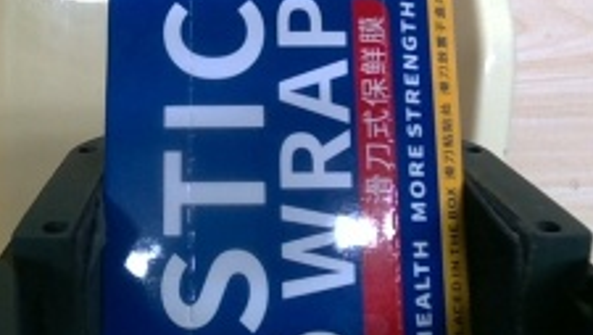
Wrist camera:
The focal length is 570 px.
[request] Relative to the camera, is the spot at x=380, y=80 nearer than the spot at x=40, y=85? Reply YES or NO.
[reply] YES
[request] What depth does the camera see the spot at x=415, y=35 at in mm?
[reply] 89
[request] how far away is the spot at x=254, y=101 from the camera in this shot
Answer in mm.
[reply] 84
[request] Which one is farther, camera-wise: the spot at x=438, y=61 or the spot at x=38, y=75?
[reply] spot at x=38, y=75
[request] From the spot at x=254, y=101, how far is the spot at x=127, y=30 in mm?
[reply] 22
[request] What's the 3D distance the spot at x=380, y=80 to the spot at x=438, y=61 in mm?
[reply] 10
